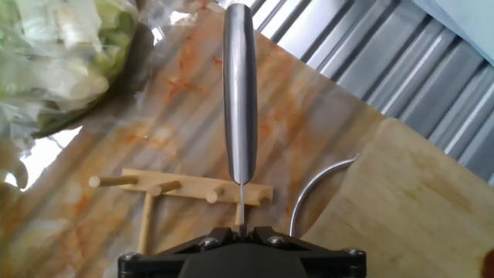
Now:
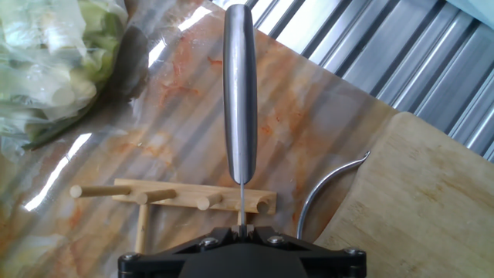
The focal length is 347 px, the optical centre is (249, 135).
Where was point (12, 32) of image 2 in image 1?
[31, 26]
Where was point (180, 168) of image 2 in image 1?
[183, 161]
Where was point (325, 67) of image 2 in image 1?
[321, 72]
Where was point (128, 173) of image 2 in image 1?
[134, 163]
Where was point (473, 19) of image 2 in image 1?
[455, 36]
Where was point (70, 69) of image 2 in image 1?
[87, 65]
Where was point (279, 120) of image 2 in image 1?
[277, 120]
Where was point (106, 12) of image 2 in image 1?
[121, 11]
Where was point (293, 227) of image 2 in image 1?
[287, 220]
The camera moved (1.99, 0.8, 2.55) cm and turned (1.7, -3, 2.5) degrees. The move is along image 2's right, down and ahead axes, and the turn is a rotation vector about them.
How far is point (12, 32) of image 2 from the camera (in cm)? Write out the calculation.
In image 1: (31, 26)
Lens distortion: small
Corrected for the turn = (31, 26) rotated by (-1.7, 3, -2.5) degrees = (53, 49)
Shift in x = 53 − 12 = 41 px
Pixels from centre = 53 − 249 = -196 px
Depth = (focal length × move right − pixels from centre × move ahead) ÷ shift = (347 × 1.99 − (-196) × 2.55) ÷ 41 = (690.53 − (-499.8)) ÷ 41 = 1190.33 ÷ 41 = 29.0 cm
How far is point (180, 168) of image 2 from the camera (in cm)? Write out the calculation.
In image 1: (183, 161)
Lens distortion: small
Corrected for the turn = (183, 161) rotated by (-1.7, 3, -2.5) degrees = (203, 174)
Shift in x = 203 − 180 = 23 px
Pixels from centre = 203 − 249 = -46 px
Depth = (focal length × move right − pixels from centre × move ahead) ÷ shift = (347 × 1.99 − (-46) × 2.55) ÷ 23 = (690.53 − (-117.3)) ÷ 23 = 807.83 ÷ 23 = 35.1 cm
